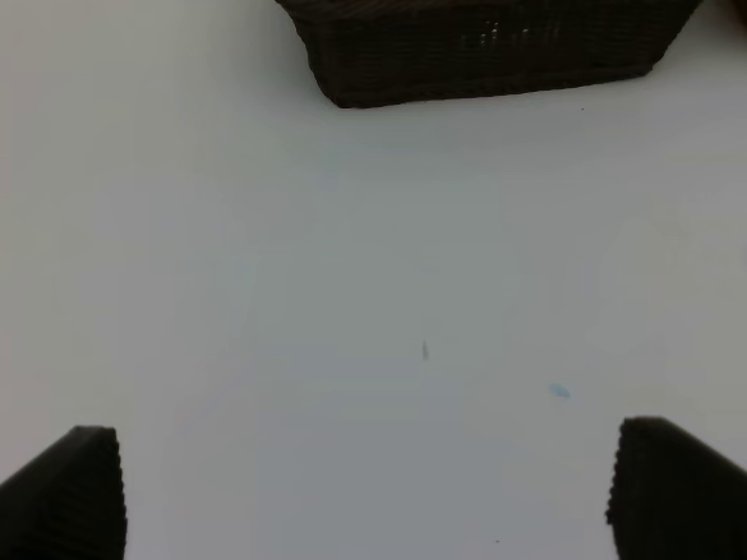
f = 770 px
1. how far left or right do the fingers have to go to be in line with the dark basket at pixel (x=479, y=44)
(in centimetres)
8.4 cm to the right
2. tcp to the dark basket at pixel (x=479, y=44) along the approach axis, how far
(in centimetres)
40.5 cm
